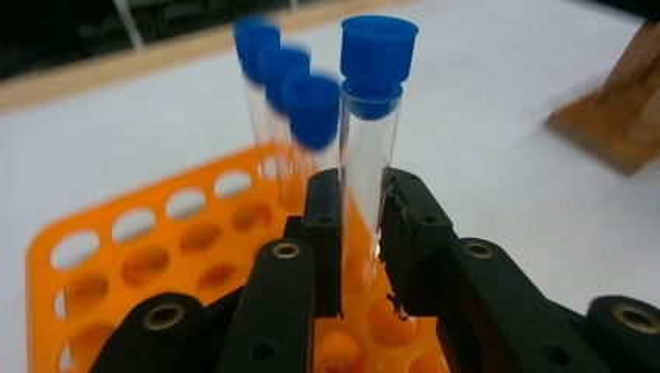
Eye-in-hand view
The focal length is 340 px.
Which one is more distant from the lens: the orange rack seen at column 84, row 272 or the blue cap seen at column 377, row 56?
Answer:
the orange rack
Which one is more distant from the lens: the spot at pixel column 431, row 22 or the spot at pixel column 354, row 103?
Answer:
the spot at pixel column 431, row 22
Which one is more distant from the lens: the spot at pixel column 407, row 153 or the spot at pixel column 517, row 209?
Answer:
the spot at pixel column 407, row 153
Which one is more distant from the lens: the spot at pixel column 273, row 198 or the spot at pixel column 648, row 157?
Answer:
the spot at pixel column 648, row 157
